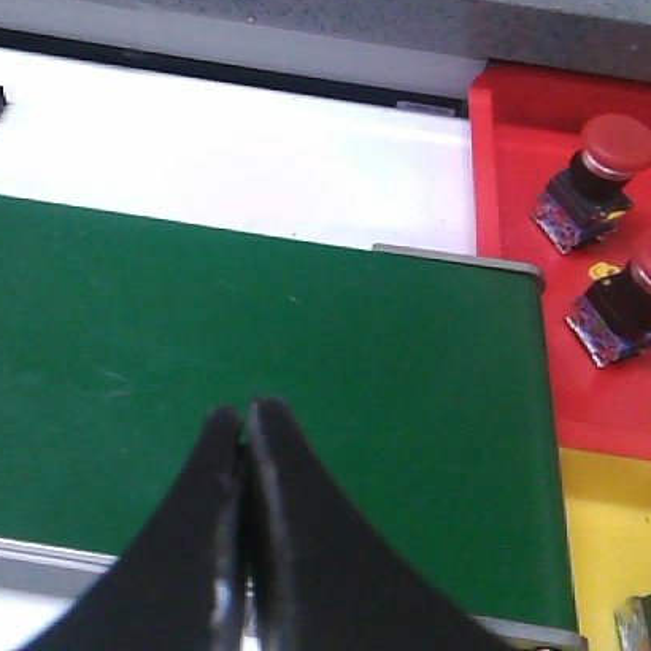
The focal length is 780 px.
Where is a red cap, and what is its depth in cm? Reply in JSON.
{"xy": [620, 143], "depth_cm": 39.2}
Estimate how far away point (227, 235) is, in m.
0.352
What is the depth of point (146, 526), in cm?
8.1
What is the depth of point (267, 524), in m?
0.082
